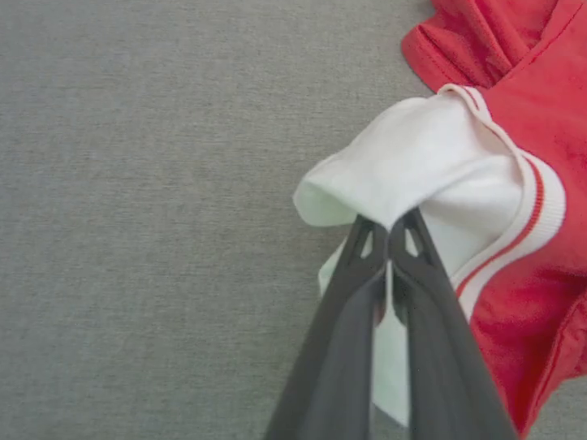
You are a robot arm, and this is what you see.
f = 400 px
Q: Next, the distance between the spot at <10, 33> and the white sleeve located at <424, 153>.
A: ~301 mm
Q: how far between the spot at <10, 279> and the spot at <293, 115>
A: ~153 mm
Q: Estimate depth: the spot at <162, 403>.
A: ~178 mm
Q: Give the depth of the spot at <10, 33> relative to the camera.
A: ~282 mm
Q: Tell me how much more distant the spot at <229, 32> is than the spot at <10, 279>.
A: ~53 mm
